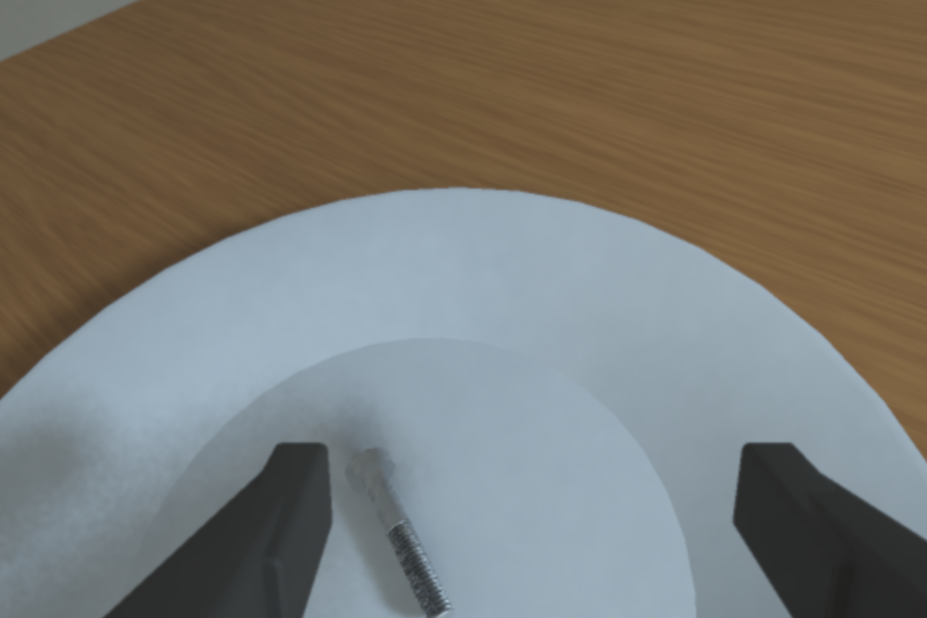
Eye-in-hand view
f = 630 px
relative position of the bolt wrt fingertips in gripper coords
2.4 cm left, 3.5 cm down and 3.4 cm forward
Alignment to the spot at (139, 184), two components please: lateral and vertical.
14.5 cm left and 2.1 cm up
Is the gripper's aim off the plate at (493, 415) by no more than 1 cm?
no
am I lined up on the spot at (314, 148) to within 3.6 cm
no
What's the left-right and up-down distance between where the gripper is pointing and the spot at (339, 537)?
3.9 cm left and 4.2 cm down
Looking down the gripper's axis, how far ahead of the tips is the plate?
6.5 cm
What's the depth of the spot at (339, 537) in this frame?
14.5 cm
